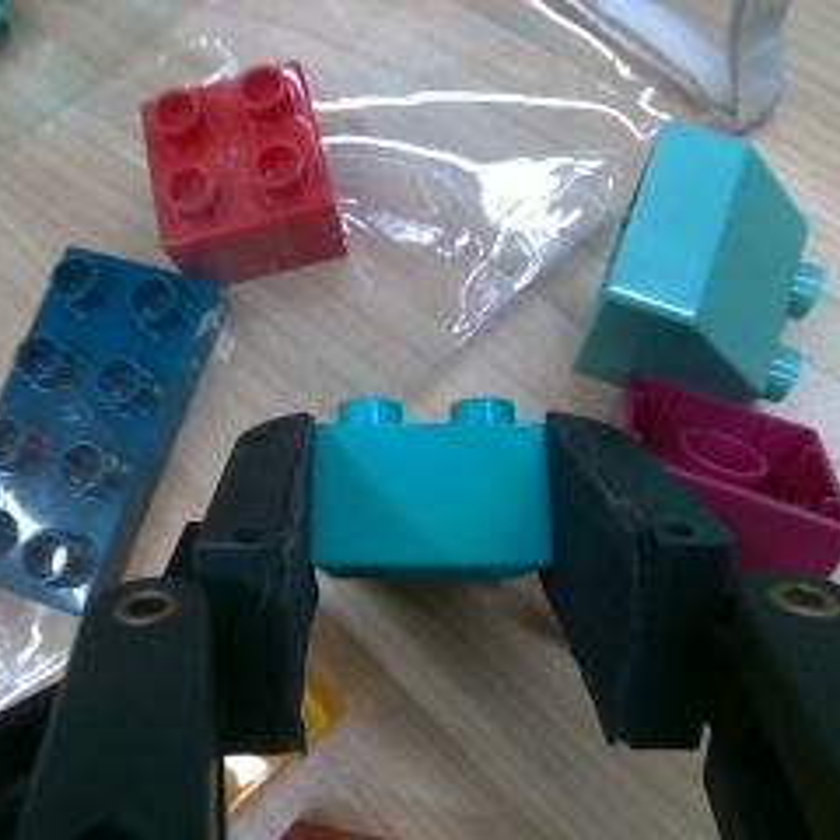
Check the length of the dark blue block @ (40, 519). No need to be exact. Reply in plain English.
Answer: close to 6 cm
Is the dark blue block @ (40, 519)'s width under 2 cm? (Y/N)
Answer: N
